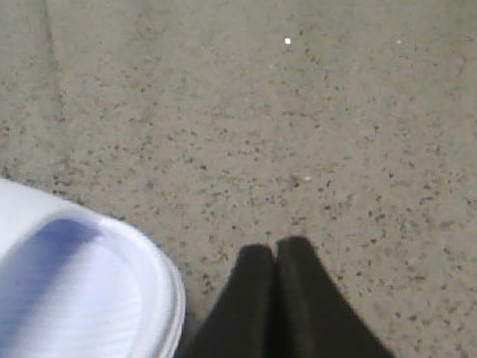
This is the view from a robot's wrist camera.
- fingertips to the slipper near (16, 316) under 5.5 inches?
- yes
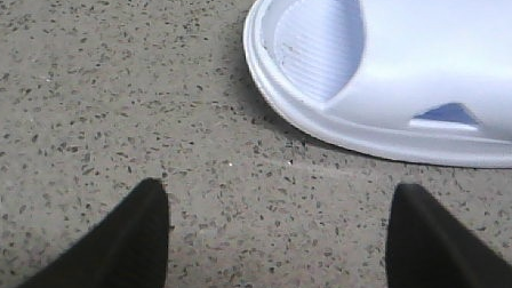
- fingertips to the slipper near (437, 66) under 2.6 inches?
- no
